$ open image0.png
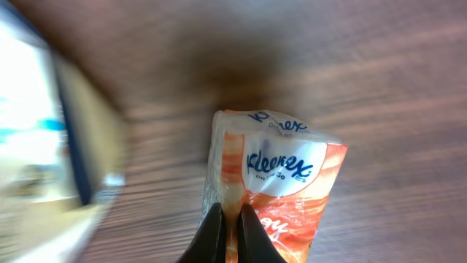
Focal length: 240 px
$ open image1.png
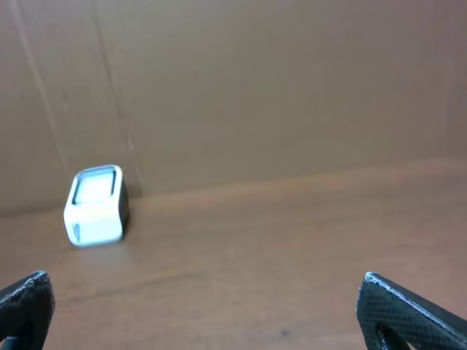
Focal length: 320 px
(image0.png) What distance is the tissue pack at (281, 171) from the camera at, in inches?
3.5
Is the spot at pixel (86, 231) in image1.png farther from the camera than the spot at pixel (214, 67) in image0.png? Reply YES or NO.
YES.
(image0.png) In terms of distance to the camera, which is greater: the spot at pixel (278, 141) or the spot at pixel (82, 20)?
spot at pixel (82, 20)
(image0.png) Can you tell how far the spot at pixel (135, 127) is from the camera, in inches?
5.4
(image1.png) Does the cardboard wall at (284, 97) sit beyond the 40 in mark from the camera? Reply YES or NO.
NO.
